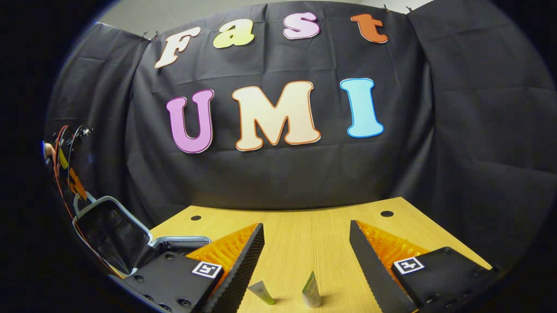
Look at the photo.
> what depth is the spot at pixel x=242, y=89 at
No need to be exact.
The camera is 0.76 m from the spot at pixel x=242, y=89.
> The spot at pixel x=217, y=28 and the table near x=305, y=230: which one is nearer to the camera?
The table near x=305, y=230 is nearer the lens.
> What's the depth of the spot at pixel x=313, y=54 in this frame? No need to be exact.
About 0.74 m.
> Guess how far the spot at pixel x=174, y=59 is from the lens. No need to be exact.
About 0.78 m from the camera.
